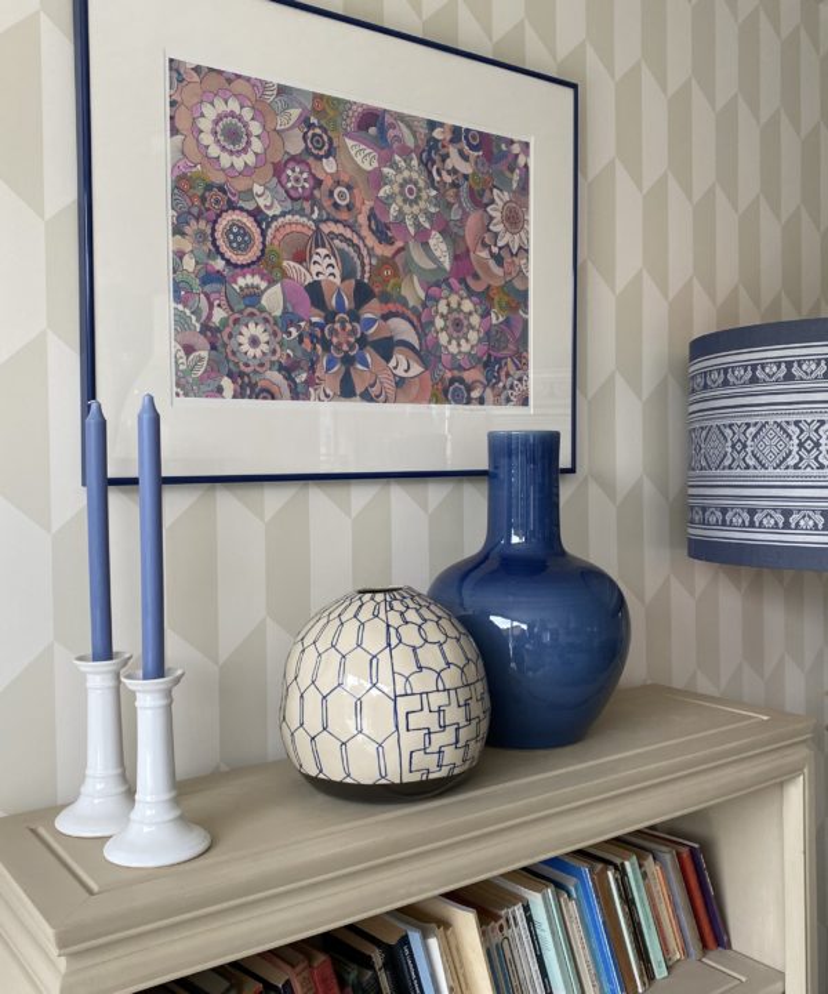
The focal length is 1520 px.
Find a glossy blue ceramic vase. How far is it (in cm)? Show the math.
Position in the image: (537, 605)
Endpoints: (509, 431), (559, 743)
Size in the image = sqrt((559 - 509)^2 + (743 - 431)^2) = 316 px
Real size: about 33.2 cm
Depth = focal length * real size / size in the image = 1520 * 33.2 / 316 = 159.7 cm
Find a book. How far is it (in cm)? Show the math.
Position in the image: (636, 903)
Endpoints: (613, 841), (664, 976)
Size in the image = sqrt((664 - 613)^2 + (976 - 841)^2) = 144 px
Real size: about 16.2 cm
Depth = focal length * real size / size in the image = 1520 * 16.2 / 144 = 171.0 cm
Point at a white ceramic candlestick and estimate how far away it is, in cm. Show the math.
Position in the image: (155, 786)
Endpoints: (153, 679), (156, 866)
Size in the image = sqrt((156 - 153)^2 + (866 - 679)^2) = 187 px
Real size: about 16.4 cm
Depth = focal length * real size / size in the image = 1520 * 16.4 / 187 = 133.3 cm
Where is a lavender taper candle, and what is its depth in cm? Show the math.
Position in the image: (152, 540)
Endpoints: (149, 394), (152, 678)
Size in the image = sqrt((152 - 149)^2 + (678 - 394)^2) = 284 px
Real size: about 25.0 cm
Depth = focal length * real size / size in the image = 1520 * 25.0 / 284 = 133.8 cm
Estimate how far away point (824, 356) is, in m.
1.730
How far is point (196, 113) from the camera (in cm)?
156.4
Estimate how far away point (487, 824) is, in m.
1.430
